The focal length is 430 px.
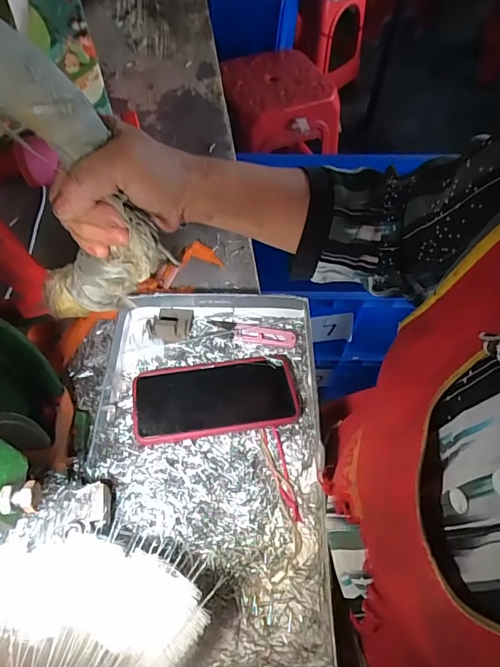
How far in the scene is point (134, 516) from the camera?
371 millimetres

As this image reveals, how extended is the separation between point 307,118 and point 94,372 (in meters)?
0.940

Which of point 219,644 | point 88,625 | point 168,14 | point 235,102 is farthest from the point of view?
point 235,102

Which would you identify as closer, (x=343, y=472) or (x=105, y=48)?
(x=343, y=472)

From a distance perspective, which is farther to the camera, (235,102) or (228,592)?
(235,102)

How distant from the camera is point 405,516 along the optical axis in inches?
11.05

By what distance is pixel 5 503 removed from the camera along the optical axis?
218mm

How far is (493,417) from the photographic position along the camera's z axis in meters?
0.216

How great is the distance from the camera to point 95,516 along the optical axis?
1.081ft

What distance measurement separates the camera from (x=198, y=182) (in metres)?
0.292

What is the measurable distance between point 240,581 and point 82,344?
0.974ft

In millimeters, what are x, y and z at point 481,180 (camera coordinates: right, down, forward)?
(145, -96, 272)

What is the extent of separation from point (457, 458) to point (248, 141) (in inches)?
42.44

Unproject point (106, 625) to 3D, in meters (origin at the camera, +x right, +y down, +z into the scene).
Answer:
(-0.088, 0.178, 0.266)

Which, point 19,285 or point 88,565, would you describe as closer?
point 88,565

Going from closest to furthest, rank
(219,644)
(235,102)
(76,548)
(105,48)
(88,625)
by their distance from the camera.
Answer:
(88,625) < (76,548) < (219,644) < (105,48) < (235,102)

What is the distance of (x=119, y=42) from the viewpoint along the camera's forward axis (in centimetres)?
86.4

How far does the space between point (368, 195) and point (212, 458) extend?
27.4 cm

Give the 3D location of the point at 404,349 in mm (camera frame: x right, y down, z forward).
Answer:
(114, 12, 321)

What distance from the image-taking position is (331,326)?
0.898 metres

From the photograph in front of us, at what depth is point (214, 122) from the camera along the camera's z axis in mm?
703

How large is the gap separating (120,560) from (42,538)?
7.2 centimetres

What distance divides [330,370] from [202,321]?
0.610 m
